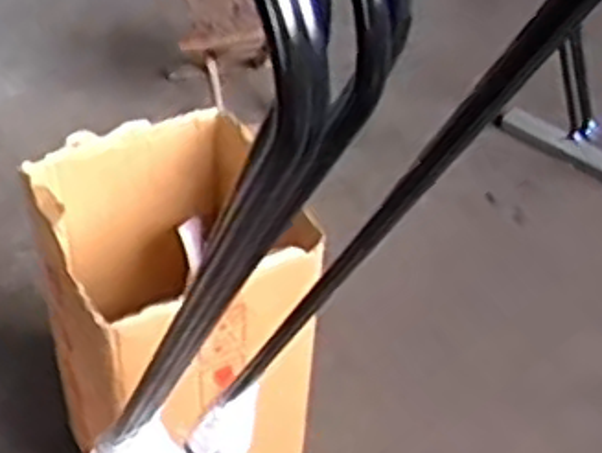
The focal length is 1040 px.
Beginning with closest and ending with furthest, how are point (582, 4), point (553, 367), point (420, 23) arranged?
point (582, 4), point (553, 367), point (420, 23)

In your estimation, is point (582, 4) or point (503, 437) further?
point (503, 437)

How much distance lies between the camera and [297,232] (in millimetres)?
1240

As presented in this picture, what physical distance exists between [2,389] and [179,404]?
0.588m

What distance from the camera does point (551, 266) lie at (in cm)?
207.4

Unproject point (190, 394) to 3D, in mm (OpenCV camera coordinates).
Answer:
(-138, 210, 1280)

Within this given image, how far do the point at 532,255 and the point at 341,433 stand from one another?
61.0 centimetres

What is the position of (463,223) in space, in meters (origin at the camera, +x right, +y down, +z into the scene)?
(0.320, -0.005, 2.057)

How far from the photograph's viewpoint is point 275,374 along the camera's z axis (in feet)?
4.842

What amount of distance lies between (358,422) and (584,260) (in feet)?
2.134

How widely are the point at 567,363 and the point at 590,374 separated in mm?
38

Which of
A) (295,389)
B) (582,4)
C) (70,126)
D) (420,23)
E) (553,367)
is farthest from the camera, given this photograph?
(420,23)

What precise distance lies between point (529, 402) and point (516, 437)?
6.1 cm

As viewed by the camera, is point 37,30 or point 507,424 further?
point 37,30

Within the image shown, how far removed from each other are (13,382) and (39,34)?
92.0 cm

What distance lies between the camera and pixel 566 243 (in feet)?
6.823

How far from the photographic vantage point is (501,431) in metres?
1.689

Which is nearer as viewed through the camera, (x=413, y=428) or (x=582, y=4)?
(x=582, y=4)

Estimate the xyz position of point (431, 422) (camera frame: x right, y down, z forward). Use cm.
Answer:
(21.7, 32.6, 171.2)

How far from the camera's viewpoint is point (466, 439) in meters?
1.699

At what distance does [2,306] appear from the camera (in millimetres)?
1780

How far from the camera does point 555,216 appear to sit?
2095 millimetres

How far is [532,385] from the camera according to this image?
66.04 inches
